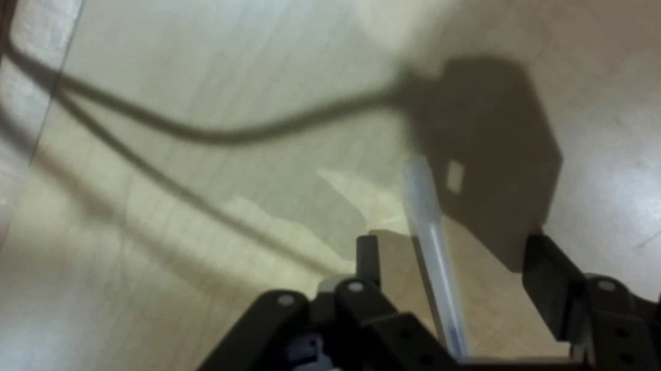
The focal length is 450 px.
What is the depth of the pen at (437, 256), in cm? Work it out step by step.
Real size ≈ 1.2 cm
Edge pixels: (419, 261), (449, 254)
Size in the image = √((449 − 419)² + (261 − 254)²) = 31 px
Depth = focal length × real size / size in the image = 450 × 1.2 / 31 = 17.4 cm
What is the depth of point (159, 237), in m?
0.183
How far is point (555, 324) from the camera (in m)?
0.141
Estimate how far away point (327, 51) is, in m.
0.147
